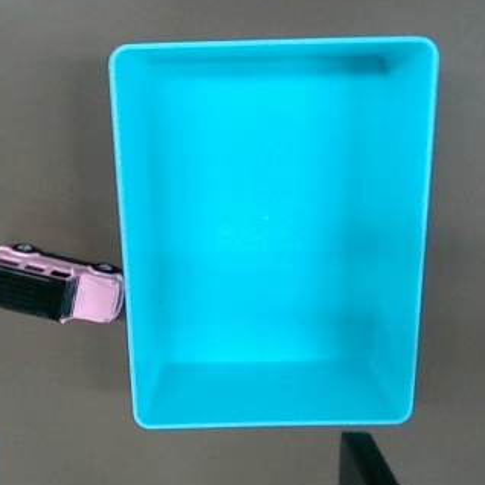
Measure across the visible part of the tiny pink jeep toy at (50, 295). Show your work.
True span ≈ 5.9 cm
Edge pixels: (45, 317), (60, 256)
Span in the image = √((60 − 45)² + (317 − 256)²) = 63 px
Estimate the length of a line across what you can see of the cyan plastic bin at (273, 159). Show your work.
True span ≈ 23.3 cm
Edge pixels: (122, 237), (424, 229)
Span in the image = √((424 − 122)² + (237 − 229)²) = 302 px
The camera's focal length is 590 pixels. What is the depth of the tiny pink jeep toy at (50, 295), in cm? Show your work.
Depth = focal length × true span / span in the image = 590 × 5.9 / 63 = 55.3 cm
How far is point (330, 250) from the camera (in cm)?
56.5
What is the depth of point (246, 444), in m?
0.62
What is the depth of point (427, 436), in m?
0.62
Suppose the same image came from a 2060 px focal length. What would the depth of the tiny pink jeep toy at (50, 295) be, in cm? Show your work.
Depth = focal length × true span / span in the image = 2060 × 5.9 / 63 = 192.9 cm
